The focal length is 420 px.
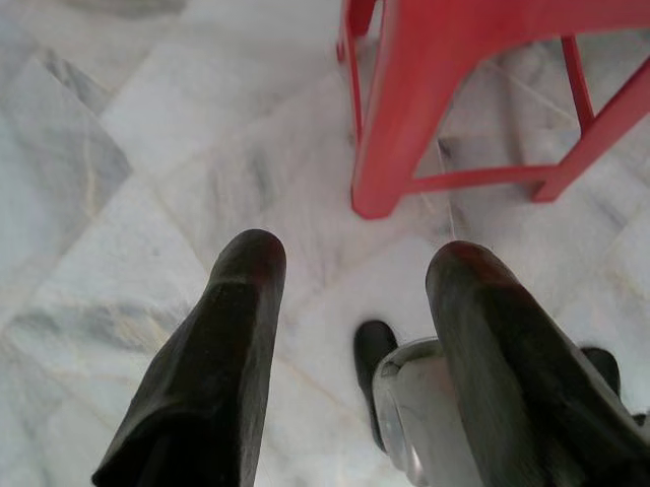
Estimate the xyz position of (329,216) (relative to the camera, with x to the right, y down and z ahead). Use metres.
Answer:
(0.005, -0.045, 0.678)

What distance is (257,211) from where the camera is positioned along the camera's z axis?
691mm

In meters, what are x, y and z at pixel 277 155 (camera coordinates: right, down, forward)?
(-0.083, -0.150, 0.704)

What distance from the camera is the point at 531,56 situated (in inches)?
27.51

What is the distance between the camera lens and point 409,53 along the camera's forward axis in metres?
0.287

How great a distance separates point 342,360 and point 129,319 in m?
0.355

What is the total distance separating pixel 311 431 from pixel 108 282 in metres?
0.413

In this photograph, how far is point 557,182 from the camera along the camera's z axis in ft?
1.905

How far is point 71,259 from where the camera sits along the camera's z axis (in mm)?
705

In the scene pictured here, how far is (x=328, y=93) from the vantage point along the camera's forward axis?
71.4cm

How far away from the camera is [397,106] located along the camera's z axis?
1.159ft

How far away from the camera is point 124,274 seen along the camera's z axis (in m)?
0.692

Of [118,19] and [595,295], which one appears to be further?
[118,19]

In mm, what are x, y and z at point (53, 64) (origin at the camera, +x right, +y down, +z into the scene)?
(-520, -343, 784)

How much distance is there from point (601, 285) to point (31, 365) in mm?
925

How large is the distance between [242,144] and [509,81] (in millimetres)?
466

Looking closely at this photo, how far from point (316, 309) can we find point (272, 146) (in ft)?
0.937

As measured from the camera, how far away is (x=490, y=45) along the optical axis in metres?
0.272

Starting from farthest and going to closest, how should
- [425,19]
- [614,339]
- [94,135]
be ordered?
[94,135] → [614,339] → [425,19]

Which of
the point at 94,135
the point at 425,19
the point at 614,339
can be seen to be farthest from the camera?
the point at 94,135

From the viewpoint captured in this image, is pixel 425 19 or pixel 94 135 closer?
pixel 425 19

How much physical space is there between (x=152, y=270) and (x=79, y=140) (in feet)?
0.931
